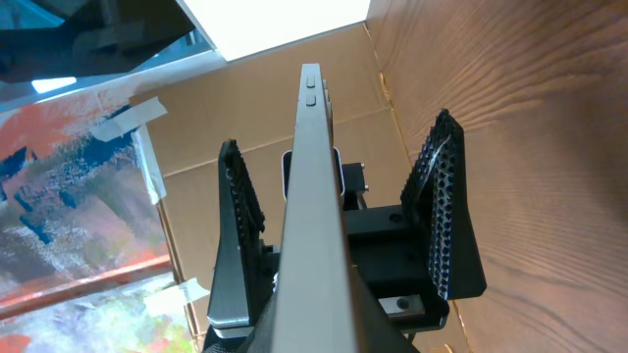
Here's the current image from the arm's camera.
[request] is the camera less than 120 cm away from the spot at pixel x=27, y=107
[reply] yes
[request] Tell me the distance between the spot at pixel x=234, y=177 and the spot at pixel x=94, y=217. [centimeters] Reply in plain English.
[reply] The real-world distance between the spot at pixel x=234, y=177 and the spot at pixel x=94, y=217 is approximately 78.8 cm.
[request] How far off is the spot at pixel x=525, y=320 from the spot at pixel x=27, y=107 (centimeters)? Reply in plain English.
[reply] Between the spot at pixel x=27, y=107 and the spot at pixel x=525, y=320, the distance is 110.4 cm.
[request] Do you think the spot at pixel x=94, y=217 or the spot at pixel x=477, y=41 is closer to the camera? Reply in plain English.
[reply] Comparing how far the spot at pixel x=94, y=217 and the spot at pixel x=477, y=41 are from the camera, the nearer is the spot at pixel x=477, y=41.
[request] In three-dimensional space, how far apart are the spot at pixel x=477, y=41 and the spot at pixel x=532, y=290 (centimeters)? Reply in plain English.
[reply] The estimated distance from the spot at pixel x=532, y=290 to the spot at pixel x=477, y=41 is 31.0 cm.
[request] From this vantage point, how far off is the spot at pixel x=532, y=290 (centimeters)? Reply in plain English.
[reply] From the viewpoint of this photo, the spot at pixel x=532, y=290 is 39.4 cm away.
